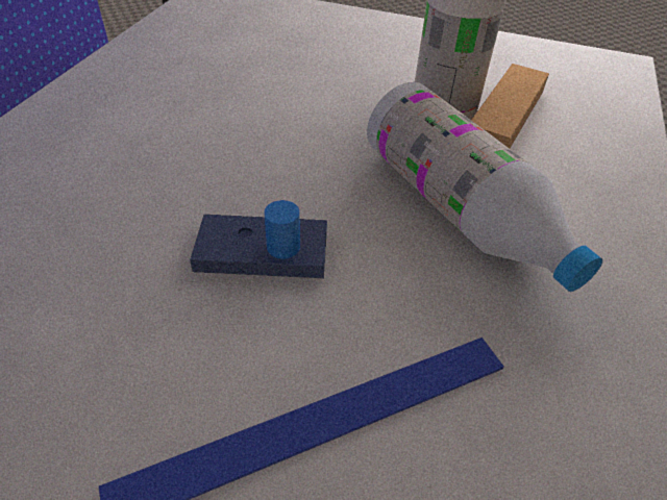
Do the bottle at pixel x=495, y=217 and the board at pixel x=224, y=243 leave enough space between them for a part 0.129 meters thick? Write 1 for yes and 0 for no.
0

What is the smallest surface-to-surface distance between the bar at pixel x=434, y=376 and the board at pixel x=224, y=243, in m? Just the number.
0.090

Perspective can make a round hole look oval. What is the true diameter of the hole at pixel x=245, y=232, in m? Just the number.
0.011

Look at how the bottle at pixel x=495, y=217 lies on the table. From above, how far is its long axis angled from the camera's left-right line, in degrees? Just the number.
59

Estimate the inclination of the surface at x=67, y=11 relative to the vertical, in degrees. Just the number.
0

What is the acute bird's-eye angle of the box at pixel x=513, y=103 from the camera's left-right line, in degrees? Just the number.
60

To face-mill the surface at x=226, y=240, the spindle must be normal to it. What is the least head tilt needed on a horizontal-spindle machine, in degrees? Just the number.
90

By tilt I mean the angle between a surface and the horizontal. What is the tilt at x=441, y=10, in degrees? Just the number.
89

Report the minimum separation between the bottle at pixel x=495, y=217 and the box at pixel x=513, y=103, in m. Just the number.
0.028

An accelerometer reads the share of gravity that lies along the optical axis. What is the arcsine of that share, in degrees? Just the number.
46

